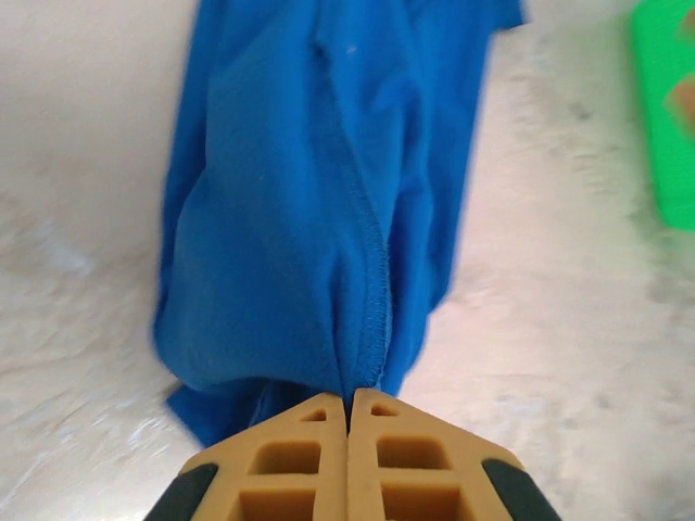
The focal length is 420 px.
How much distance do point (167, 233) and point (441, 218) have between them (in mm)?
207

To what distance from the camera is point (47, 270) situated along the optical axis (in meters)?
0.217

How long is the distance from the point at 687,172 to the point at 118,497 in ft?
1.986

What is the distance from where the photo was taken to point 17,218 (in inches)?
8.46

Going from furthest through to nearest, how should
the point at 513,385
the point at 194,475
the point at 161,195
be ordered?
the point at 513,385, the point at 161,195, the point at 194,475

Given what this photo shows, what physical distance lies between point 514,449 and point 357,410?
32.7cm

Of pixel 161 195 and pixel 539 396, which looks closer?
pixel 161 195

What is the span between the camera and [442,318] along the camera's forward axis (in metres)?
0.333

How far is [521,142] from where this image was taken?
0.413 meters

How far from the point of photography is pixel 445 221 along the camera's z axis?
0.343 metres

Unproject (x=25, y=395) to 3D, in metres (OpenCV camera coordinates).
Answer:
(-0.156, 0.068, 0.205)

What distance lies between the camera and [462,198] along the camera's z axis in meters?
0.354

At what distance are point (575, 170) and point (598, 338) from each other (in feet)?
0.576

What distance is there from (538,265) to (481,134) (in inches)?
5.25

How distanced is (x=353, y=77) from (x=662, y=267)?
0.450 m

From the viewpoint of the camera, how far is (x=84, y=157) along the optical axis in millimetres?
233

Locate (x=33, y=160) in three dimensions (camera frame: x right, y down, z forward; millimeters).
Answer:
(-164, -52, 222)

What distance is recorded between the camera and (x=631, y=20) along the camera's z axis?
54.9 centimetres

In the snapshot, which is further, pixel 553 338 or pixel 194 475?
pixel 553 338

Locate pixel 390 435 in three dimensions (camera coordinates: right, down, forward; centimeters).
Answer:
(0.8, 3.0, 7.2)

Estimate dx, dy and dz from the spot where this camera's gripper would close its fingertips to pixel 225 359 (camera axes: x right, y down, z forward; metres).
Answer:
(-0.045, 0.004, 0.065)

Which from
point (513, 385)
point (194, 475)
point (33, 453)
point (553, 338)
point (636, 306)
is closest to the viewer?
point (194, 475)

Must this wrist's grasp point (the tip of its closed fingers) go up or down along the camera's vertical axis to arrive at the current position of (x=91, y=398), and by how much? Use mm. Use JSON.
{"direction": "down", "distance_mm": 39}

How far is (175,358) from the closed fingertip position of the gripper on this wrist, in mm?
156

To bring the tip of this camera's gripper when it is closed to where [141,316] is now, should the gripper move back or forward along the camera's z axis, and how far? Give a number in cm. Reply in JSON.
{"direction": "forward", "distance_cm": 14.1}

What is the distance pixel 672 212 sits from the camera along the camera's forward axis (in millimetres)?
492

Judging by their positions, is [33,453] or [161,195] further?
[161,195]
